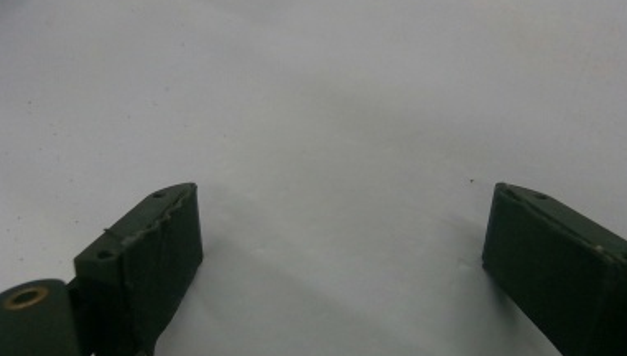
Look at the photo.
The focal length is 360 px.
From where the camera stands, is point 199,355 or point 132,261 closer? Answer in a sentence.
When point 199,355 and point 132,261 are compared by distance to the camera, the closer is point 132,261.
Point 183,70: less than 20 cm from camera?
Yes.
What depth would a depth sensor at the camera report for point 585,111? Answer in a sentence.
The z-distance from the camera to point 585,111 is 13.0 cm.
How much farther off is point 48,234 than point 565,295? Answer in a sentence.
The depth gap between point 565,295 and the farther point 48,234 is 4.0 cm.
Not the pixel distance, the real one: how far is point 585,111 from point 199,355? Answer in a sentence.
distance from point 585,111 to point 199,355 is roughly 15.0 cm
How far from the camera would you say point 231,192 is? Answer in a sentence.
Point 231,192 is at a depth of 11.3 cm.
